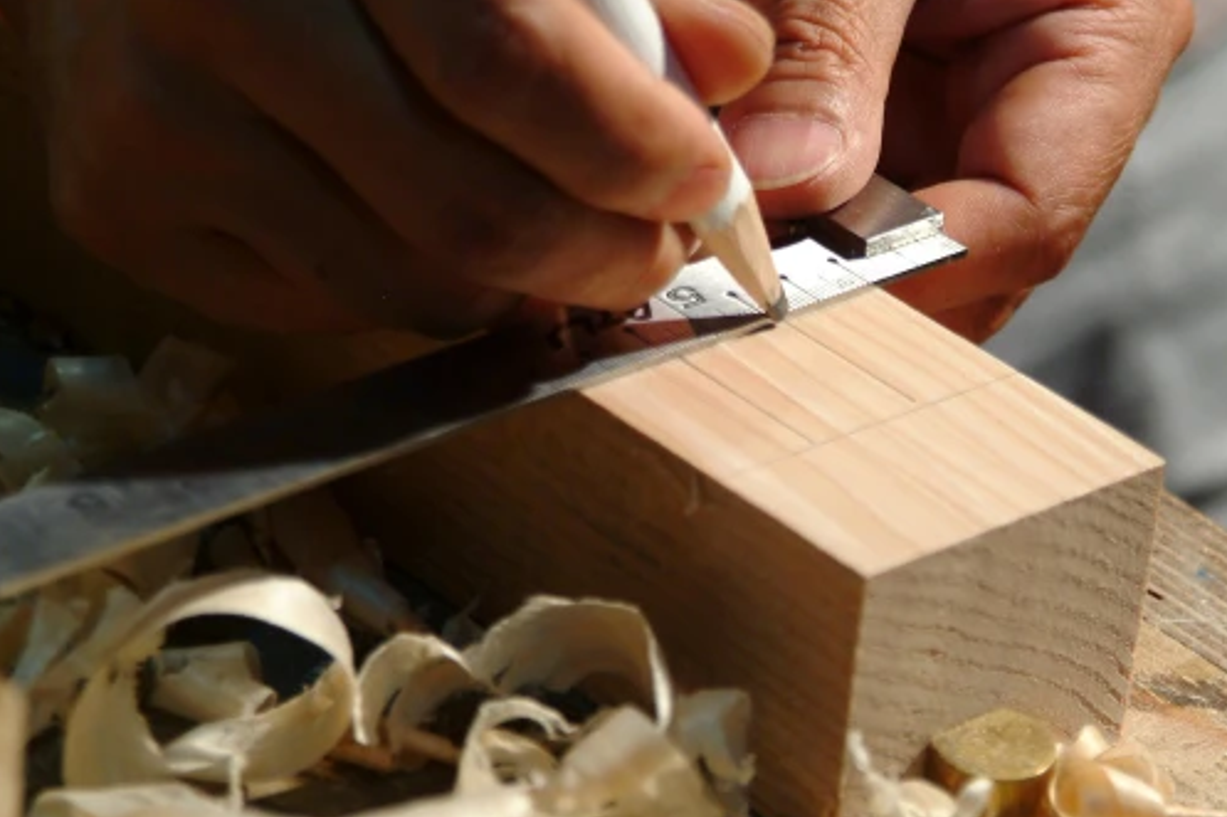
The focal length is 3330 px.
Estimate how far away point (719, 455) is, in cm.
39.3
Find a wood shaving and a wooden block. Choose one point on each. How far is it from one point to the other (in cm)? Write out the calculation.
Wood shaving: at (223, 741), depth: about 38.9 cm
Wooden block: at (815, 531), depth: about 38.0 cm
Gap across the image: about 7.3 cm
Depth gap = 38.9 - 38.0 = 0.9 cm
Straight-line distance = sqrt(gap across the image^2 + depth gap^2) = sqrt(7.3^2 + 0.9^2) = 7.4 cm
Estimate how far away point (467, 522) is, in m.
0.430
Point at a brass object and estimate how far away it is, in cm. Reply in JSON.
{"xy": [1008, 778], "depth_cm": 38.8}
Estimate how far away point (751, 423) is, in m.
0.401
